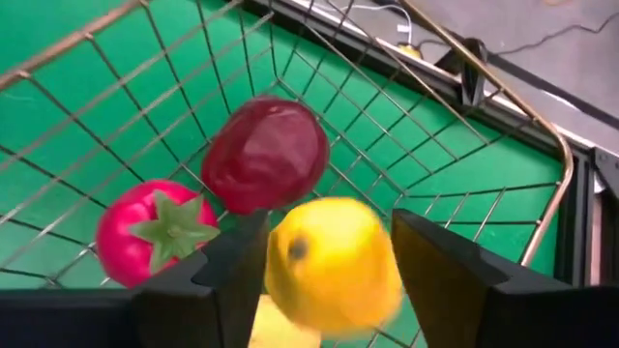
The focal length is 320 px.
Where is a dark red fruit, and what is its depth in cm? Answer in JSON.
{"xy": [266, 154], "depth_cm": 19.3}
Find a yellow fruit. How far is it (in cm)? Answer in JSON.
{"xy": [329, 261], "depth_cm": 9.7}
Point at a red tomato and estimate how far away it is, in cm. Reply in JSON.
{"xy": [155, 232], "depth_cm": 17.0}
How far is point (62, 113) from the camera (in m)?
0.241
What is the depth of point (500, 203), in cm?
30.6
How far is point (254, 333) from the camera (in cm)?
18.3
